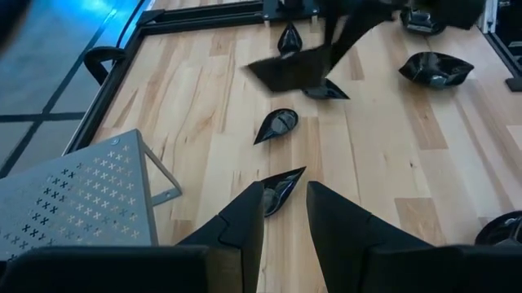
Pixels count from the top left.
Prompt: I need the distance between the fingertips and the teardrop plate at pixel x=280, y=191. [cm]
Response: 24.3

